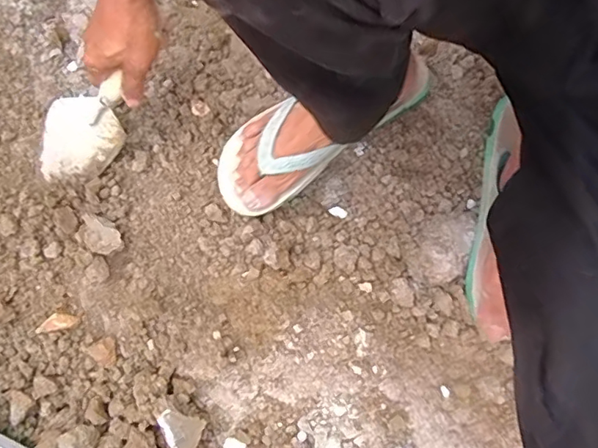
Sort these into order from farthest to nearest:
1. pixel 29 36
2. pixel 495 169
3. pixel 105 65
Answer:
1. pixel 29 36
2. pixel 495 169
3. pixel 105 65

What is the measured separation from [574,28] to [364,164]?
0.337 metres

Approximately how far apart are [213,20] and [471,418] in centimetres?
56.0

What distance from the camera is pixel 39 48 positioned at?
0.655 m

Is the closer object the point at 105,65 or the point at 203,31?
the point at 105,65

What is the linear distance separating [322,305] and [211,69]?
12.59 inches

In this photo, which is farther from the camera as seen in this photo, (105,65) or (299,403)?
(299,403)

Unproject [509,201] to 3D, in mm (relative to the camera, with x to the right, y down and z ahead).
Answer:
(197, -21, 518)

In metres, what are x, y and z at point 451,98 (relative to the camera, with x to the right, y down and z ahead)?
(0.178, -0.148, 0.646)

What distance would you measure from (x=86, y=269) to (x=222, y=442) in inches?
10.72

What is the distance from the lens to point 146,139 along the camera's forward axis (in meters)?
0.640

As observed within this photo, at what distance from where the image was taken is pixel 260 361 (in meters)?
0.590

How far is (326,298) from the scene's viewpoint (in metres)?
0.588

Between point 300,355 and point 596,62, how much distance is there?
401mm

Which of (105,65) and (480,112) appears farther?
(480,112)

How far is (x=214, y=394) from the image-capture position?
2.042 feet

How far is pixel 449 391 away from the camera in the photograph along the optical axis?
57.5 centimetres

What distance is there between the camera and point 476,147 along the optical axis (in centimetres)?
63.1

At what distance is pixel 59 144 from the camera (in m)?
0.596

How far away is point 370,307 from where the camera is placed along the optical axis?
584mm

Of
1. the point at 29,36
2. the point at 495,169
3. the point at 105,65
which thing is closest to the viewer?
the point at 105,65

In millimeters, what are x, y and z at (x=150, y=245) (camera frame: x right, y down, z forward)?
(-184, 27, 623)
